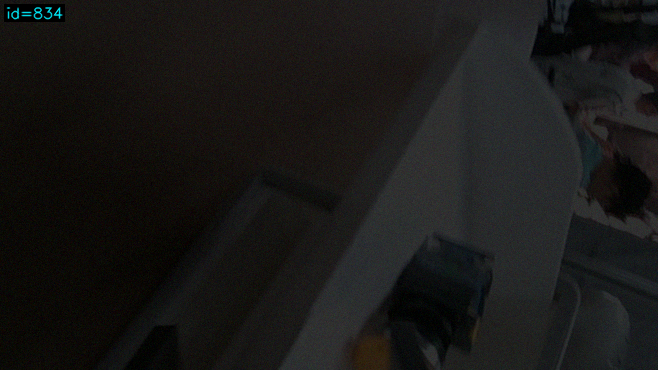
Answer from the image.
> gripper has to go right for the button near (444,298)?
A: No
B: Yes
B
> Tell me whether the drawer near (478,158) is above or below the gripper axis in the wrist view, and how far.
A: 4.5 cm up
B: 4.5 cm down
A
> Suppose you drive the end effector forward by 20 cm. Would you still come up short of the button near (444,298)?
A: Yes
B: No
B
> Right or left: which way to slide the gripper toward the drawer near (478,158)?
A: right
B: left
A
